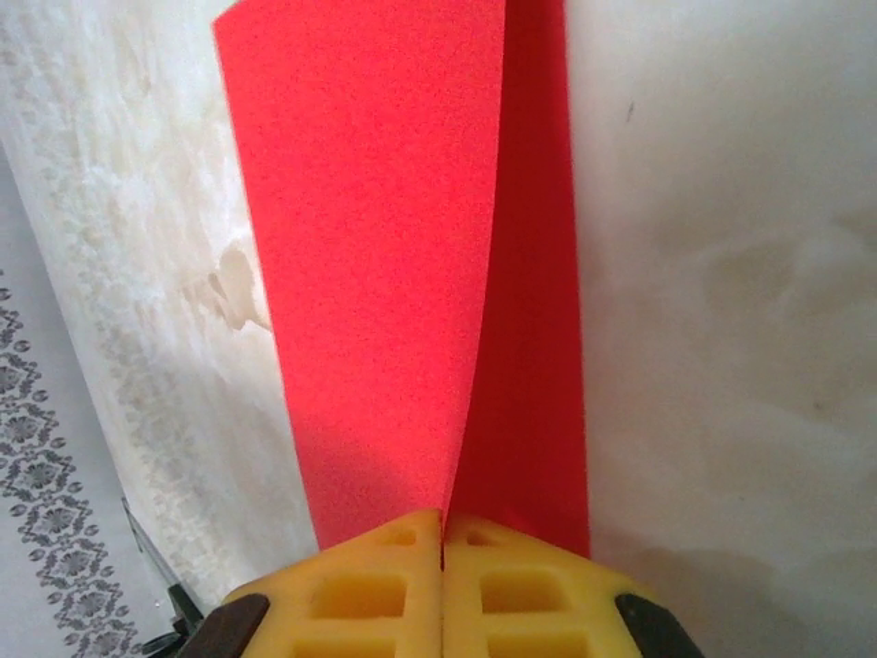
gripper-frame offset to the red paper at pixel column 363, row 103: 1.4 cm left, 6.8 cm up, 3.6 cm forward.
